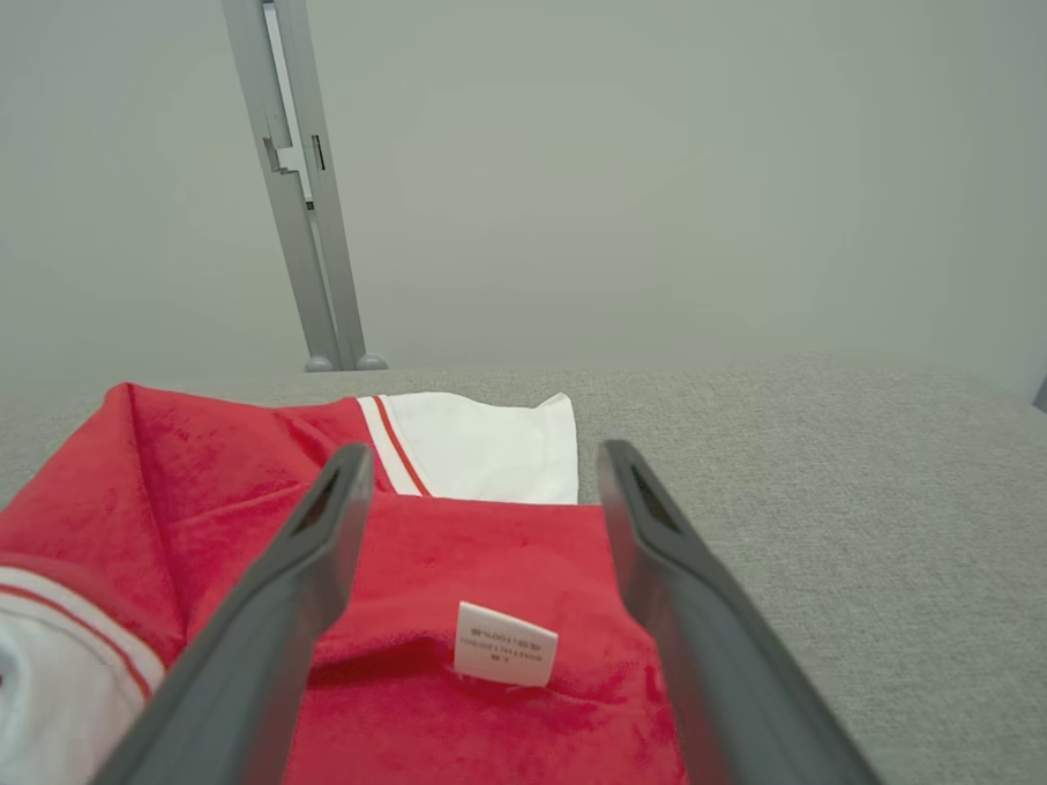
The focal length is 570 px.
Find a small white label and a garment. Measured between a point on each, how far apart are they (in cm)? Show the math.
Small white label: pixel (506, 644), depth ≈ 15.2 cm
Garment: pixel (464, 553), depth ≈ 21.4 cm
Offset across the image ≈ 1.4 cm
Depth offset = 21.4 − 15.2 = 6.2 cm
Total distance = √(offset across the image² + depth offset²) = √(1.4² + 6.2²) = 6.4 cm
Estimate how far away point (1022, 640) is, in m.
0.199
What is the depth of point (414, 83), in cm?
59.5
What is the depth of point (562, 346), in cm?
74.7
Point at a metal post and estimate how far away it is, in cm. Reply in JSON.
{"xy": [303, 186], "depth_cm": 65.4}
